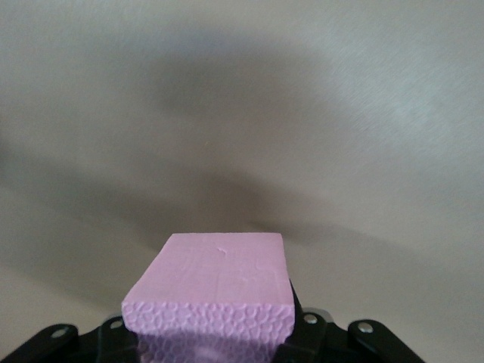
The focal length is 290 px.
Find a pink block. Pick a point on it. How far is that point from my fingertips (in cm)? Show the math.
Where the fingertips would meet: pixel (224, 289), depth: about 16.4 cm
Pink block: pixel (212, 300), depth: about 10.0 cm
Ahead = object depth - fingertip depth = 10.0 - 16.4 = -6.4 cm
Right of the fingertips: about 0.0 cm
Down from the fingertips: about -1.9 cm
Total distance = sqrt(ahead^2 + right^2 + down^2) = sqrt((-6.4)^2 + 0.0^2 + (-1.9)^2) = 6.7 cm
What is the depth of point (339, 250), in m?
0.21
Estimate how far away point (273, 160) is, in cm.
20.0
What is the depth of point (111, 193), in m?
0.23
